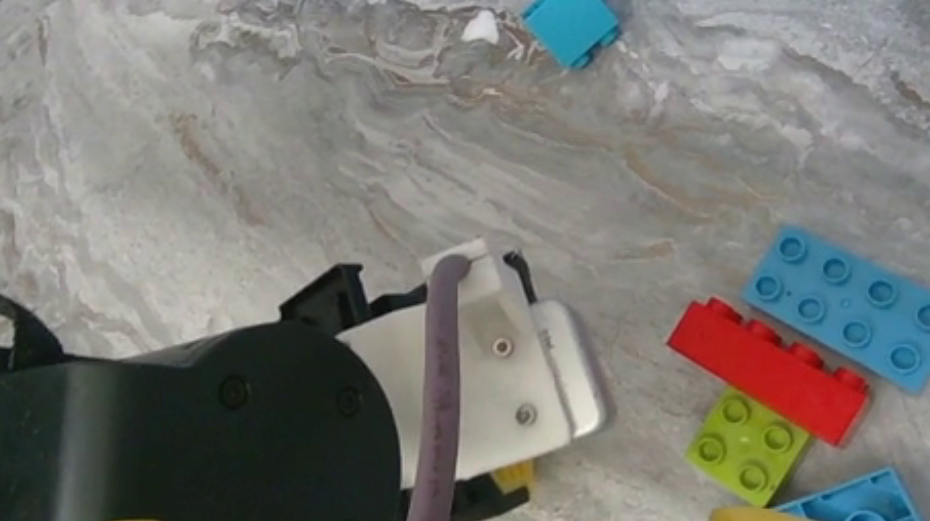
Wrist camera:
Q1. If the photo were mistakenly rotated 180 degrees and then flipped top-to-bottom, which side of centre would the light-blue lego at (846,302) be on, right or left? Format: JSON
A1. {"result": "left"}

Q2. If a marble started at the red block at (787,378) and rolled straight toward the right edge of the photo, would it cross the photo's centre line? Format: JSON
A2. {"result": "no"}

